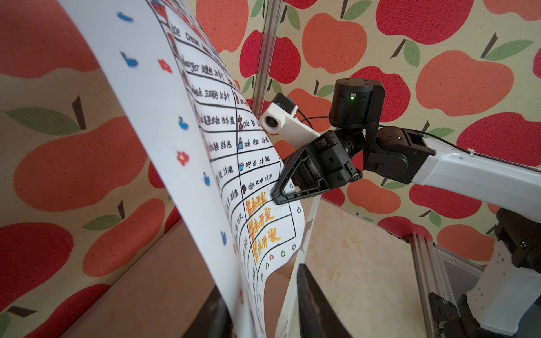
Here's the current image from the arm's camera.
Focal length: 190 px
[INFO] gripper advance needed to reach the paper seen at (213, 124): 0.065 metres
[INFO] the paper seen at (213, 124) lateral offset from jaws: left 0.037 metres
[INFO] up-down alignment to the paper seen at (213, 124), tool frame: up 0.053 metres
